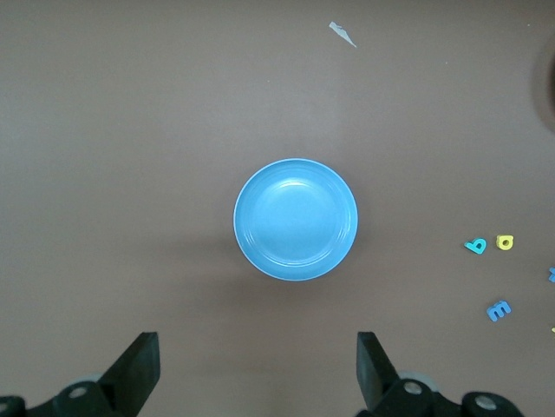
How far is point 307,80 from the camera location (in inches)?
20.89

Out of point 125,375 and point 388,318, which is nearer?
point 125,375

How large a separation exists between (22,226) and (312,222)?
0.479 metres

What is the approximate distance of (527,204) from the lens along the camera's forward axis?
56.4cm

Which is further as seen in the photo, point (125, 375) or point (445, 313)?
point (445, 313)

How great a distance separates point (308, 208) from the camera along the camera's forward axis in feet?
1.807

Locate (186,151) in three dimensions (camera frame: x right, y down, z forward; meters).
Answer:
(-0.150, -0.098, 0.541)

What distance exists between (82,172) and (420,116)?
555mm

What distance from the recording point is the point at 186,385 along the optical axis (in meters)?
0.593

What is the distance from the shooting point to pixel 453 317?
1.925 feet

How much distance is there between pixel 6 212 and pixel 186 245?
299 mm

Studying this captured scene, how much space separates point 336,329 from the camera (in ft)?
1.917

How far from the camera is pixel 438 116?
0.542 meters

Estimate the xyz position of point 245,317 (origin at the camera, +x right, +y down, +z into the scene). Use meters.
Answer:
(-0.059, 0.181, 0.579)

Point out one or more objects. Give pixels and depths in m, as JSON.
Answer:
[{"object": "blue plate", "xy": [295, 219], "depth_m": 0.552}]

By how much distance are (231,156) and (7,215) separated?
38.4 cm

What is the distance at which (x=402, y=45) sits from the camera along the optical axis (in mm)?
527

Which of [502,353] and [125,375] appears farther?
[502,353]
